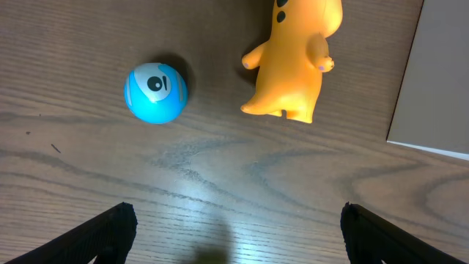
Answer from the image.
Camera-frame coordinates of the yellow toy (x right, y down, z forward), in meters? [0.049, -0.065, 0.209]
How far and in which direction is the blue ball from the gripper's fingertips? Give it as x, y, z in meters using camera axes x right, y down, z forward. [-0.069, -0.072, 0.112]
